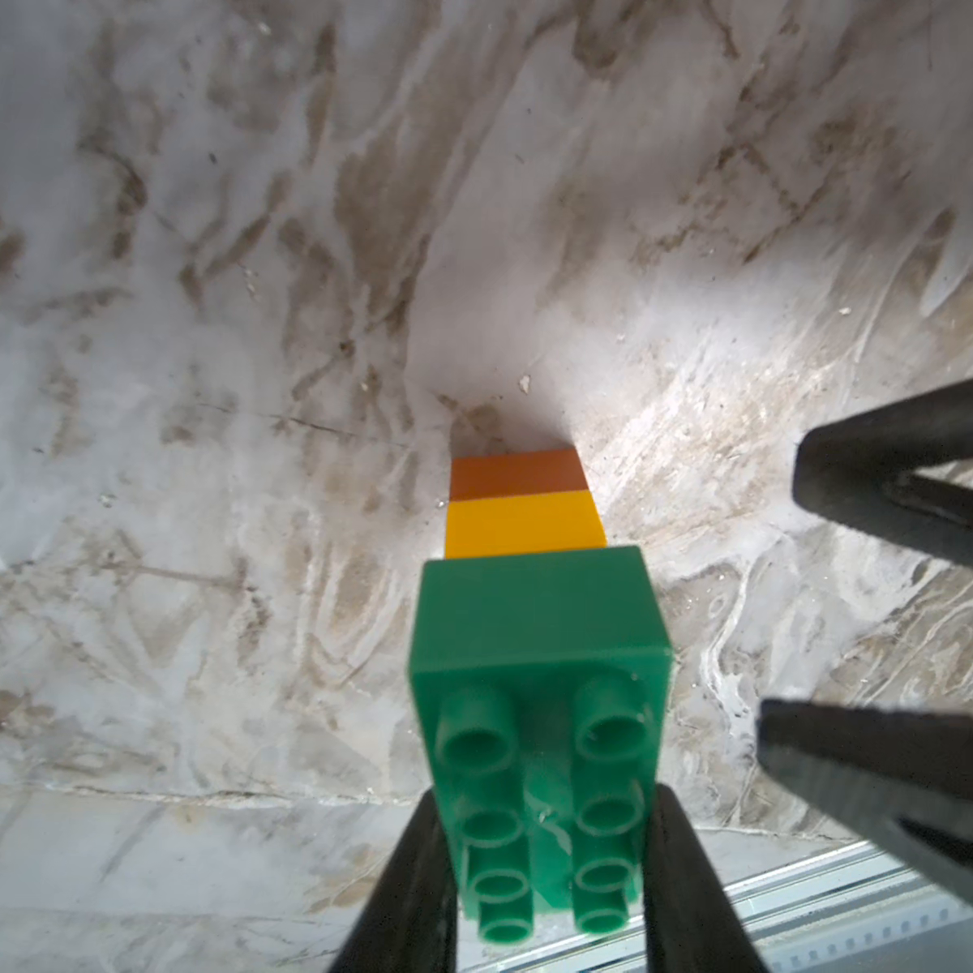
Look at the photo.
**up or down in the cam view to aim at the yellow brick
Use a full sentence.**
For the jaws to point directly at the yellow brick, the camera frame direction is up.

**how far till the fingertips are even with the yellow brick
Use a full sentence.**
The remaining forward travel before the fingers are even with the yellow brick is 1.4 inches.

